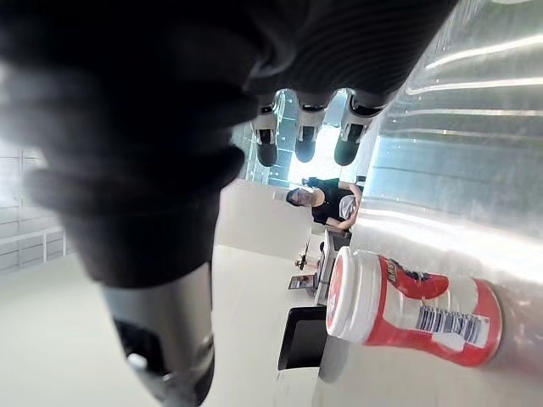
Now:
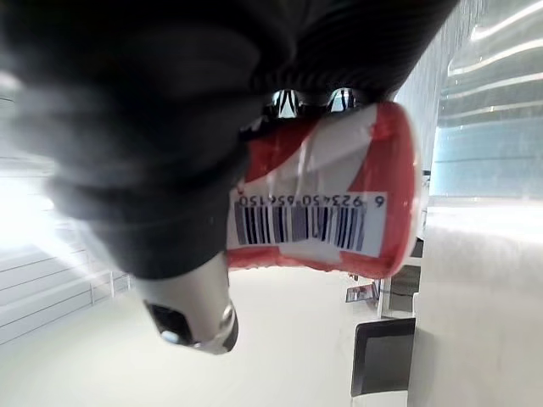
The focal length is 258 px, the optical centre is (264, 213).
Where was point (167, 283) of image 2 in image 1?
on the gripper
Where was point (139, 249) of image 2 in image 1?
on the gripper
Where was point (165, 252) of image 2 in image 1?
on the gripper
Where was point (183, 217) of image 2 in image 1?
on the gripper
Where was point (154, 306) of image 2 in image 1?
on the gripper
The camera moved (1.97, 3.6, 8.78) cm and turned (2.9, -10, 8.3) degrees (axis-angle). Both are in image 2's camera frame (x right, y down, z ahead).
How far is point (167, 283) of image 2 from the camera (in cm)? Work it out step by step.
In image 1: it moves with the camera, so can't triangulate
Depth by eye ≈ 7.6 cm
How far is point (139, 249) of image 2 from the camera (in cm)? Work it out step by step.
In image 1: it moves with the camera, so can't triangulate
Depth by eye ≈ 6.8 cm
